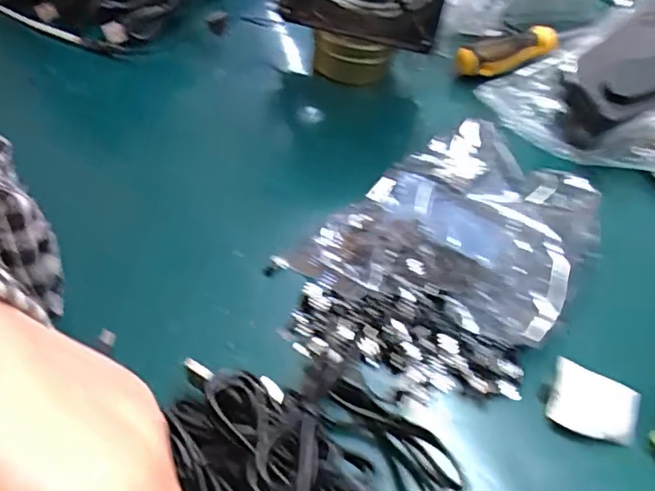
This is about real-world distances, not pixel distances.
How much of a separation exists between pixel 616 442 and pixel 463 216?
144 millimetres

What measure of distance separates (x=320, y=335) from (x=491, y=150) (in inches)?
6.45

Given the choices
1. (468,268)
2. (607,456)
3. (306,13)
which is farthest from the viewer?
(306,13)

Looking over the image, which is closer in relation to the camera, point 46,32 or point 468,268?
point 468,268

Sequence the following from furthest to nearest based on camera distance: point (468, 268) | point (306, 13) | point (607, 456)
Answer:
point (306, 13) > point (468, 268) > point (607, 456)

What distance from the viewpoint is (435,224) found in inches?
14.08

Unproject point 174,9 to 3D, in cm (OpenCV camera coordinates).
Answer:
(-11.7, -18.1, 46.4)

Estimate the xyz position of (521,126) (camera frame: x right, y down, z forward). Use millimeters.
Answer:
(142, -87, 443)

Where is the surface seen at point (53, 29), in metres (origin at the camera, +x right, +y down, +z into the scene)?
(-0.203, -0.160, 0.449)

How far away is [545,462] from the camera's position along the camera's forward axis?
0.270m

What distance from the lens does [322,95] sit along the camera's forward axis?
0.464 meters

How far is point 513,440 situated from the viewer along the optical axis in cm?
27.6

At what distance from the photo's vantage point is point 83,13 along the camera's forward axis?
45.4 centimetres

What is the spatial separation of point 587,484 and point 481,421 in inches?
1.99

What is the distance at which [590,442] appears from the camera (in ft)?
0.906

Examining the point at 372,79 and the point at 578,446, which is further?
the point at 372,79

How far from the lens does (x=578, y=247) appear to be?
14.50 inches

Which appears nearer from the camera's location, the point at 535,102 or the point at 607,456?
the point at 607,456

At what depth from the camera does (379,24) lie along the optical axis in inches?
17.84

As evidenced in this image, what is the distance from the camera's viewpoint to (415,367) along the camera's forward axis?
29.5 cm

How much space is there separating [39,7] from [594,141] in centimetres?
41.8

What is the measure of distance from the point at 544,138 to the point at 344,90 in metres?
0.152

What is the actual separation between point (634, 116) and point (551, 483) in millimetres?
252
